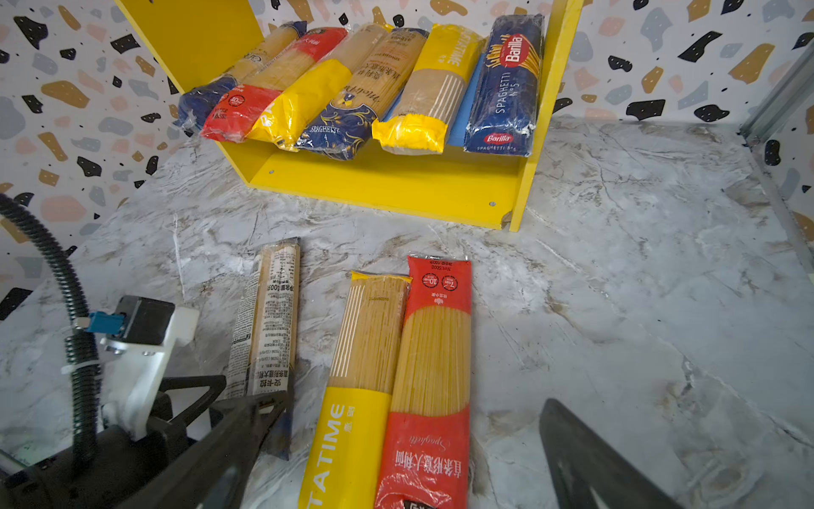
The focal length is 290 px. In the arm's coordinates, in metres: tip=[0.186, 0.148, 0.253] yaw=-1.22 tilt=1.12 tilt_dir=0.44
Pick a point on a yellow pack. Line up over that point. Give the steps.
Yellow pack: pixel (366, 335)
Going straight down, the gripper lands at: (436, 456)
Gap right in the image ≈ -0.075 m
Gap up in the image ≈ 0.114 m
Image right, in the arm's axes = (cos(yaw), sin(yaw)) = (cos(-1.22), sin(-1.22)) = (0.344, -0.939)
Image up, in the arm's axes = (-sin(yaw), cos(yaw)) = (0.939, 0.344)
Move = gap right * image right + gap up * image up = -0.075 * (0.344, -0.939) + 0.114 * (0.939, 0.344) = (0.081, 0.110) m
Goal = tip + move = (0.186, 0.148) + (0.081, 0.110) = (0.267, 0.258) m
Distance to move = sqrt(0.081^2 + 0.110^2) = 0.137 m
Lined up already (within 0.02 m)? 0.137 >= 0.02, so no
